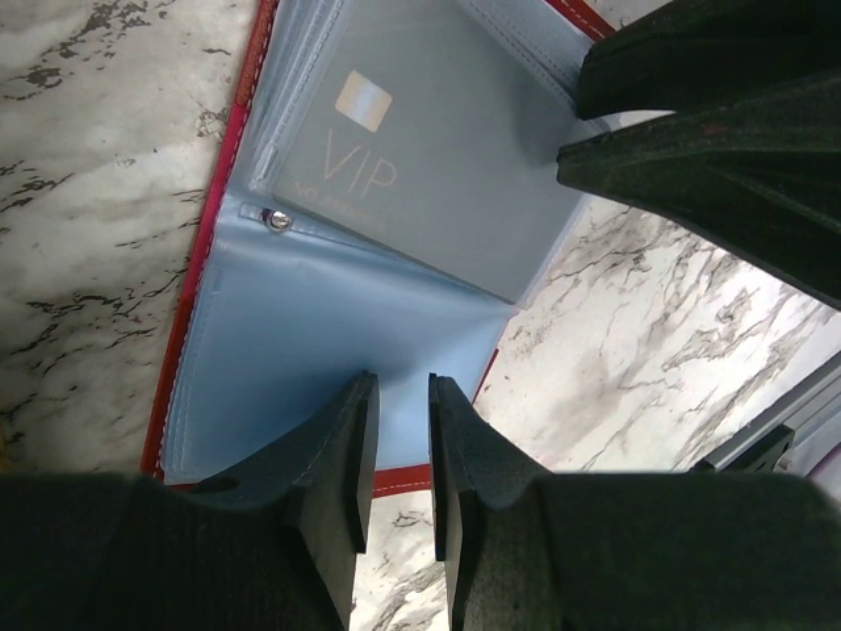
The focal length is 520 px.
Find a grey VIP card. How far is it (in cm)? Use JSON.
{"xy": [430, 137], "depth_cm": 11.9}
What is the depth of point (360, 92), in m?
0.107
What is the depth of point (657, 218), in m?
0.201
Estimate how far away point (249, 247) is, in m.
0.116
